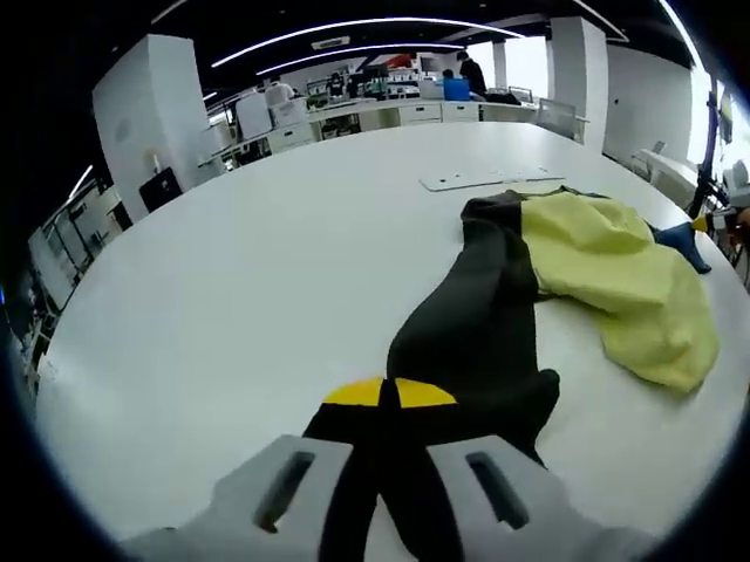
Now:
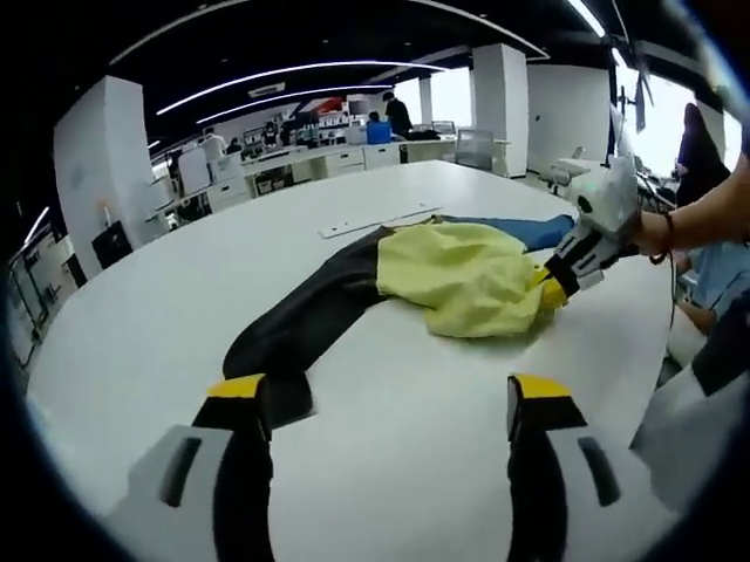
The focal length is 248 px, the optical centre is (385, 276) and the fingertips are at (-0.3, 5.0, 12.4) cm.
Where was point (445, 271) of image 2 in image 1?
[612, 266]
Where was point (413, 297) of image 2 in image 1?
[587, 297]
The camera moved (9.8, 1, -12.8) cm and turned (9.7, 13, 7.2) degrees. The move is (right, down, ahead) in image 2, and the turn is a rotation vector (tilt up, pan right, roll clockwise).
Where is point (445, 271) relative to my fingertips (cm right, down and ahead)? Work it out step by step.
Match in image 1: (612, 266)
Lens distortion: too large to triangulate
Depth by eye ≈ 35.3 cm
Right of the camera ≈ 8.7 cm
Down from the camera ≈ -0.7 cm
From the fingertips = (right, down, depth) − fingertips = (8.7, -0.7, 35.3) − (-0.3, 5.0, 12.4) = (9.0, -5.7, 22.9) cm
Between the fingers? no
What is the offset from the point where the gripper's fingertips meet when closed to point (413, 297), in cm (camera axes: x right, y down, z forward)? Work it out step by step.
Match in image 1: (587, 297)
Lens distortion: too large to triangulate
Depth by eye ≈ 30.6 cm
Right of the camera = (x − centre x) × depth ÷ focal length = (413 − 385) × 30.6 ÷ 248 = 3.5 cm
Down from the camera = (y − centre y) × depth ÷ focal length = (297 − 276) × 30.6 ÷ 248 = 2.6 cm
From the fingertips = (right, down, depth) − fingertips = (3.5, 2.6, 30.6) − (-0.3, 5.0, 12.4) = (3.8, -2.4, 18.2) cm
Between the fingers? no
